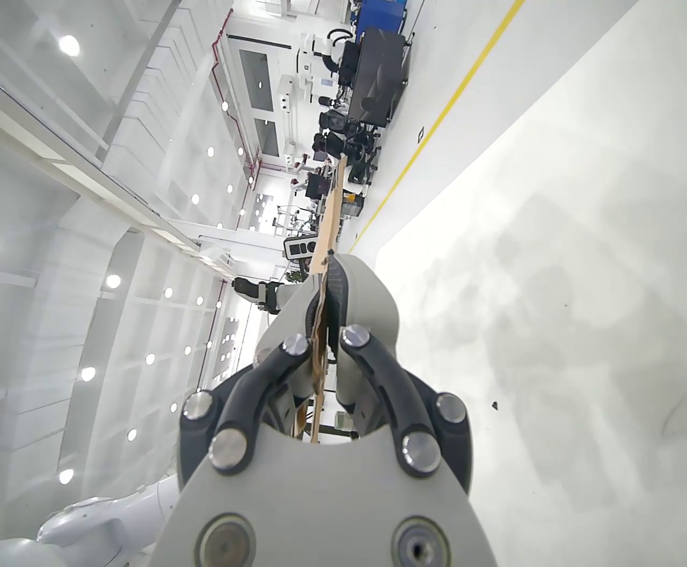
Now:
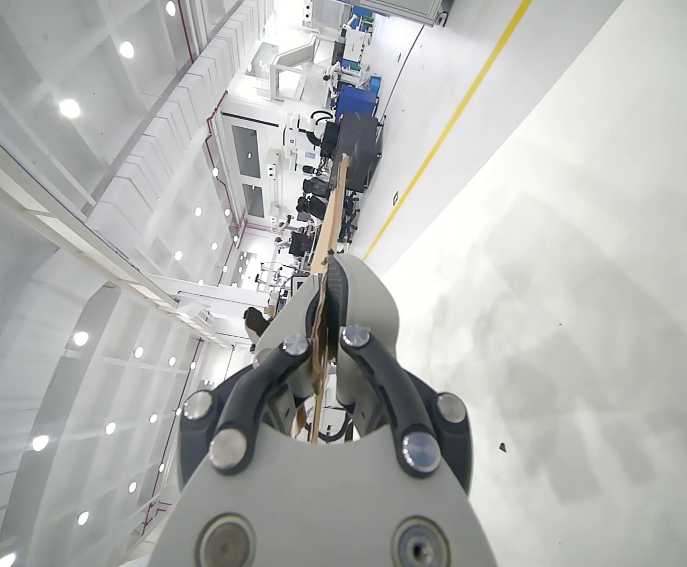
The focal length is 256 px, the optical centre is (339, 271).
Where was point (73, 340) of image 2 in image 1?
[106, 283]
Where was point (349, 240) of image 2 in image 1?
[368, 182]
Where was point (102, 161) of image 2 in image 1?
[108, 101]
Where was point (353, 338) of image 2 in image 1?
moved
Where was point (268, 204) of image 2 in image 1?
[283, 141]
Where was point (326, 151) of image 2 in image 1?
[344, 78]
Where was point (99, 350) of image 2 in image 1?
[132, 291]
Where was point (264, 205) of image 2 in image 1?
[278, 143]
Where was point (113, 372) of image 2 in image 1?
[147, 310]
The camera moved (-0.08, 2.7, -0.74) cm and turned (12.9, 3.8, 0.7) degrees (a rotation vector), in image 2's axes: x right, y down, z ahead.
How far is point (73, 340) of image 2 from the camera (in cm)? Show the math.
Match in image 1: (106, 283)
Lens distortion: too large to triangulate
Depth by eye ~ 328.1 cm
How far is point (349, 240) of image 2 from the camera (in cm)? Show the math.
Match in image 1: (368, 182)
Lens distortion: small
Corrected for the turn = (368, 182) rotated by (-12.9, -3.8, -0.7) degrees = (349, 243)
Parallax in y = 243 - 240 = 3 px, too small to triangulate
Depth by eye ~ 349.8 cm
